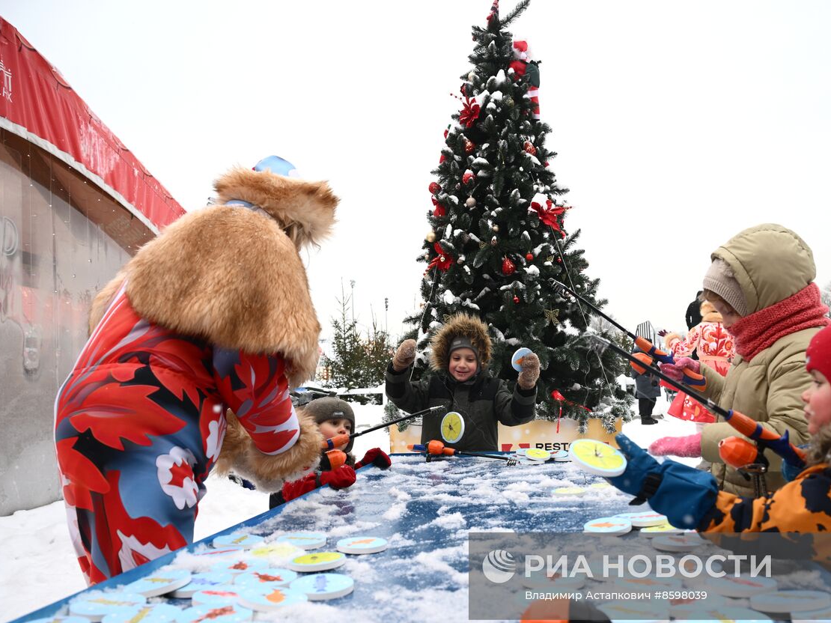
(1) i need the depth for the green winter jacket near x=772, y=366
Give it in meters.
Solution: 1.50 meters
(2) Farther one, the pink scarf or the blue glove?
Solution: the pink scarf
(3) Determine the distance from the green winter jacket near x=772, y=366 to the pink scarf near x=779, y=321. Give it in meters.
Solution: 0.11 meters
